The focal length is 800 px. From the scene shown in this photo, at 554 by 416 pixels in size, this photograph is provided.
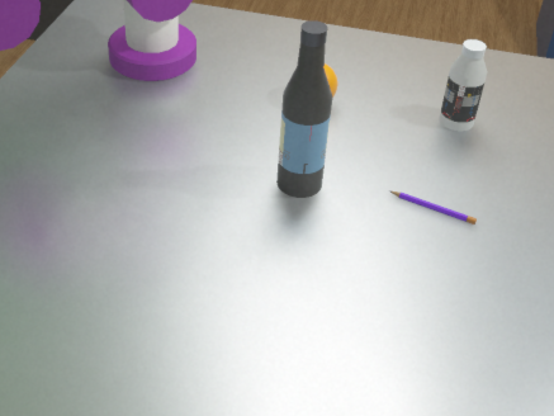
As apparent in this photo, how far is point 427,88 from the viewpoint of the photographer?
4.086 ft

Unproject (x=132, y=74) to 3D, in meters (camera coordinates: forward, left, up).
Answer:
(1.211, 0.221, 0.204)

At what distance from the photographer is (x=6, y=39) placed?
981 mm

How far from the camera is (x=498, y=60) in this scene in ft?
4.326

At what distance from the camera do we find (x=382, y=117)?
1.181 m

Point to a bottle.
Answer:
(464,88)

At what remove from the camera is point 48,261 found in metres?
0.927

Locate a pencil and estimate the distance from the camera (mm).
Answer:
(435, 207), 1028 mm

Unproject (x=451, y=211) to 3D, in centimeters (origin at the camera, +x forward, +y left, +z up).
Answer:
(102.3, -21.9, -0.3)

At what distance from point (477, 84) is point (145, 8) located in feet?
1.574

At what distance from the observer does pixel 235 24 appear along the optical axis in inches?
53.66

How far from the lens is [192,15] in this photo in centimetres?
137.9

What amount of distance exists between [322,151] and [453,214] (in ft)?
0.600

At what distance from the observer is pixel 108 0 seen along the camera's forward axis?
1405mm
